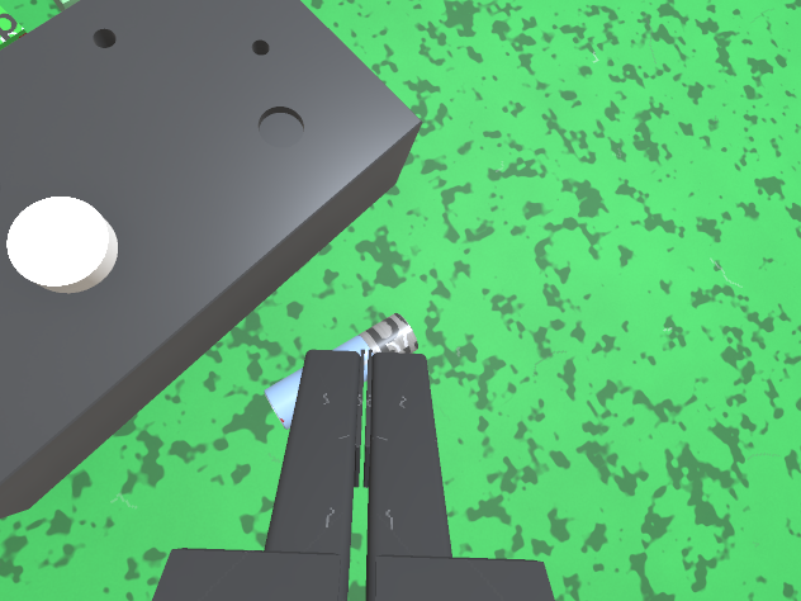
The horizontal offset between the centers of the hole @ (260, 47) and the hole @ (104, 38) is 4.2 centimeters.
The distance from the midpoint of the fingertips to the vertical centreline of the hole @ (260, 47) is 9.7 centimeters.
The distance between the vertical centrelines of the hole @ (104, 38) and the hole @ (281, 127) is 5.3 centimeters.
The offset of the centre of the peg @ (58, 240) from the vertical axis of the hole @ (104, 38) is 6.1 centimeters.
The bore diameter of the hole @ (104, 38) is 0.6 centimeters.
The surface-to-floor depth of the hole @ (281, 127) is 0.3 centimeters.
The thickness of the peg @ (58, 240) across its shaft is 2.2 centimeters.
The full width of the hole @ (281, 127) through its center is 1.3 centimeters.
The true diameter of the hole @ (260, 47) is 0.5 centimeters.
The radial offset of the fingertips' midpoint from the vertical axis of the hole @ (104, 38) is 11.4 centimeters.
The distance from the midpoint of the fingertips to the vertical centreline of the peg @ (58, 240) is 7.7 centimeters.
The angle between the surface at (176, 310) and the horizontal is 0 degrees.
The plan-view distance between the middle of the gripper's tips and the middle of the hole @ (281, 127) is 7.2 centimeters.
